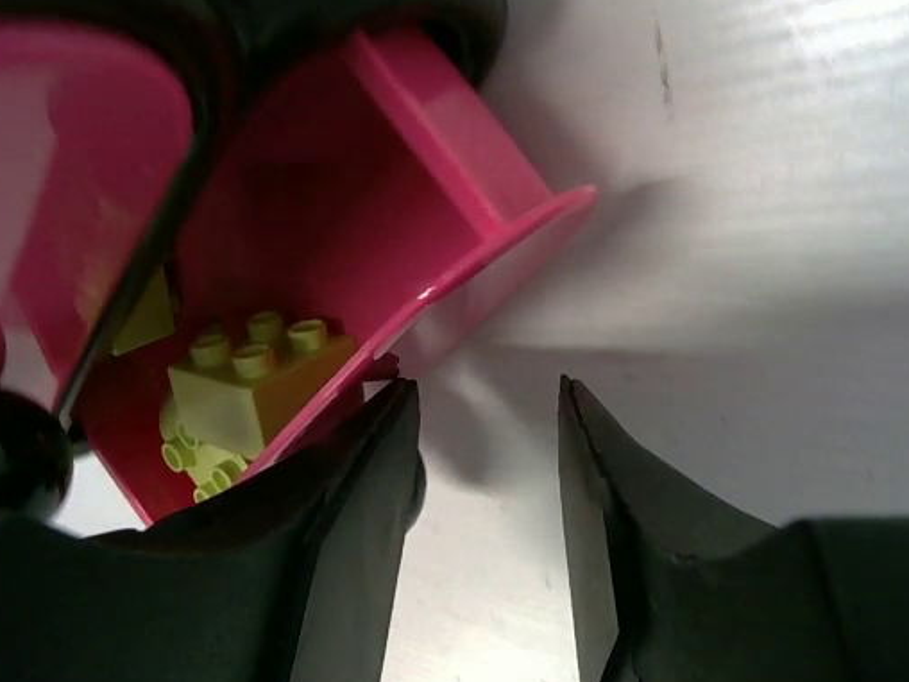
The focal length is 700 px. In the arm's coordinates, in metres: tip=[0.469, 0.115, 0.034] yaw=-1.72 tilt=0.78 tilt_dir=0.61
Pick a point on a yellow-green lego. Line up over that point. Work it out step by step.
Yellow-green lego: pixel (237, 396)
Going straight down, the gripper lands at: (533, 367)
Offset right in the picture ≈ -0.046 m
Offset up in the picture ≈ -0.002 m
Picture right, in the arm's axes = (cos(yaw), sin(yaw)) = (cos(-1.72), sin(-1.72)) = (-0.149, -0.989)
Picture up, in the arm's axes = (-sin(yaw), cos(yaw)) = (0.989, -0.149)
Move = offset right × picture right + offset up × picture up = -0.046 × (-0.149, -0.989) + (-0.002) × (0.989, -0.149) = (0.005, 0.046) m
Target = tip + move = (0.469, 0.115) + (0.005, 0.046) = (0.474, 0.161) m
Length of the move = √(0.005² + 0.046²) = 0.046 m
Lined up before moving (within 0.02 m)? 0.046 ≥ 0.02, so no
